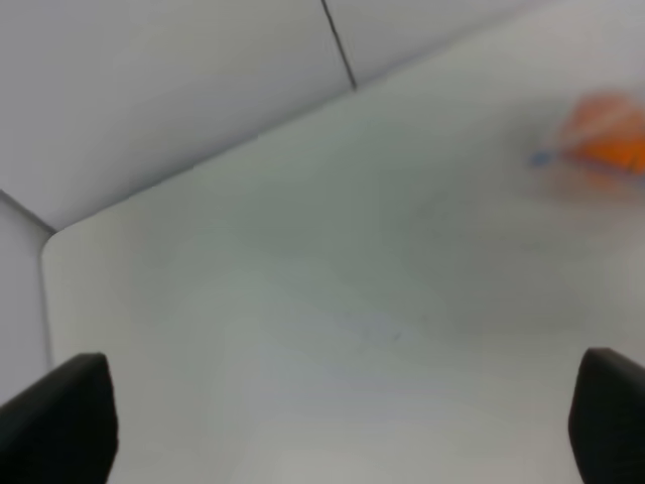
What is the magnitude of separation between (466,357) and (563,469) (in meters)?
0.423

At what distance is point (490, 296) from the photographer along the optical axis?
0.531 meters

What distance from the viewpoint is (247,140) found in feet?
2.240

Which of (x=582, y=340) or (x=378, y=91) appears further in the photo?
(x=378, y=91)

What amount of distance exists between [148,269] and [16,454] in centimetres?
57.7

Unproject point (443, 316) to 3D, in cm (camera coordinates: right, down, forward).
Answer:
(10.1, 6.1, 53.5)

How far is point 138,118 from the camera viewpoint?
612mm

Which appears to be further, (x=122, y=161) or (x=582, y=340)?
(x=122, y=161)

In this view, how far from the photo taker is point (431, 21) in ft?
2.067

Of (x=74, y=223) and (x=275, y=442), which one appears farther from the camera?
(x=74, y=223)

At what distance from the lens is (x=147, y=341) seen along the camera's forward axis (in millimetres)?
610

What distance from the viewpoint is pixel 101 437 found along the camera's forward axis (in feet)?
0.299

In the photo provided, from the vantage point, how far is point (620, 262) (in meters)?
0.512

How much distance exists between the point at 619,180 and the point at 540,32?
18.8 centimetres

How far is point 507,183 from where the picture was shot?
0.572m

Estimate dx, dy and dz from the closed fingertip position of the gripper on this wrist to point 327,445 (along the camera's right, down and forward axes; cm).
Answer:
(-0.4, 13.7, 39.3)

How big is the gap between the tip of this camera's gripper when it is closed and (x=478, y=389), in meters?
0.404

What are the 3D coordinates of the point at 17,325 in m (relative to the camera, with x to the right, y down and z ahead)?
(-0.313, 0.080, 0.622)

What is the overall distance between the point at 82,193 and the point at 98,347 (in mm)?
173

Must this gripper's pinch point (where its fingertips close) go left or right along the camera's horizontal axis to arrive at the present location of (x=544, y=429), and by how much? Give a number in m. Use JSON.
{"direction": "right", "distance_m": 0.035}

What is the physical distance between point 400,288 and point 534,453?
1.456ft

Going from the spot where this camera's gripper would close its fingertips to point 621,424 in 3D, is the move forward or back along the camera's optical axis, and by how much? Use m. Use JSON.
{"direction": "back", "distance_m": 0.032}

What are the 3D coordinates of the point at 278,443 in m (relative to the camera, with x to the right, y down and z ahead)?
(-0.043, 0.170, 0.529)

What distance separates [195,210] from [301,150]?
13.2cm

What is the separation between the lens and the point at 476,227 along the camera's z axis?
1.844ft
